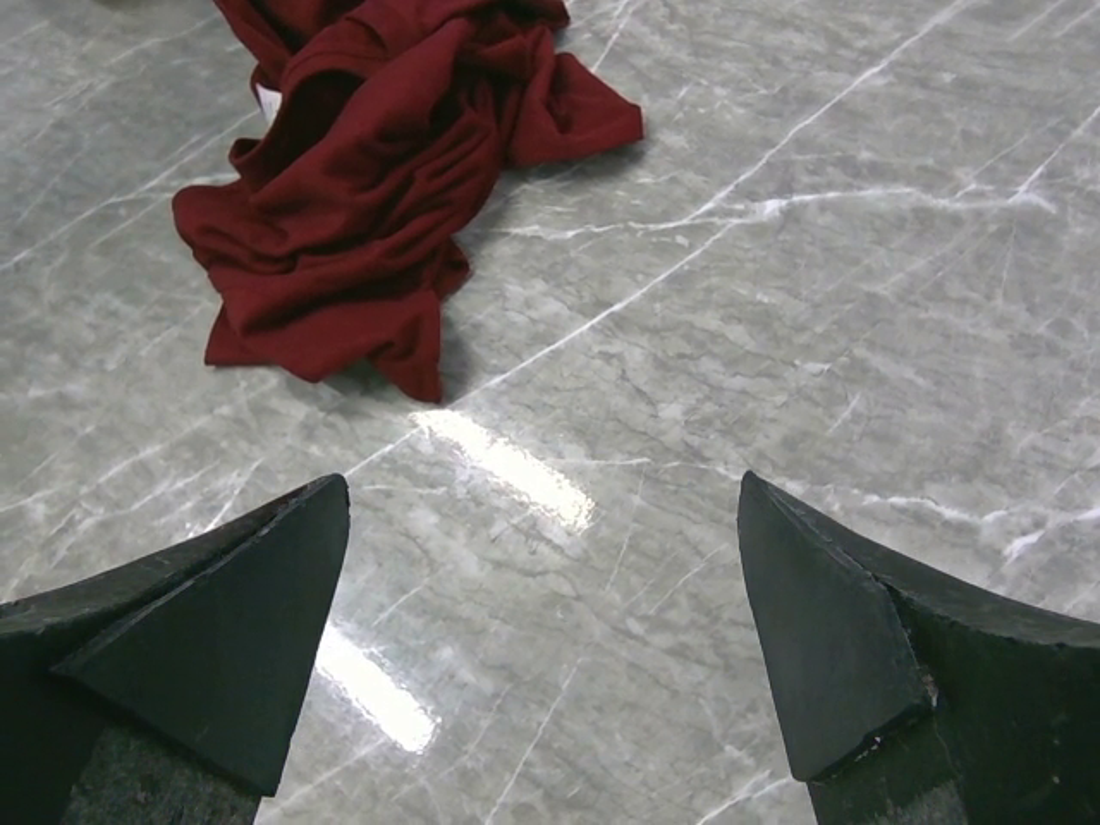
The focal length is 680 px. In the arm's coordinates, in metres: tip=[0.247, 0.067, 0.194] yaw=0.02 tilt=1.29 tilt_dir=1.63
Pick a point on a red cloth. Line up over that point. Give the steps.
Red cloth: pixel (330, 256)
Where the gripper would land: (611, 605)
Offset right in the image ≈ -0.148 m
Offset up in the image ≈ 0.184 m
Image right, in the arm's axes = (cos(yaw), sin(yaw)) = (cos(0.02), sin(0.02)) = (1.000, 0.020)
Image up, in the arm's axes = (-sin(yaw), cos(yaw)) = (-0.020, 1.000)
Move = offset right * image right + offset up * image up = -0.148 * (1.000, 0.020) + 0.184 * (-0.020, 1.000) = (-0.152, 0.181) m
Target = tip + move = (0.247, 0.067) + (-0.152, 0.181) = (0.095, 0.248) m
Length of the move = sqrt((-0.152)^2 + 0.181^2) = 0.236 m
Lined up before moving (within 0.02 m)? 0.236 >= 0.02, so no
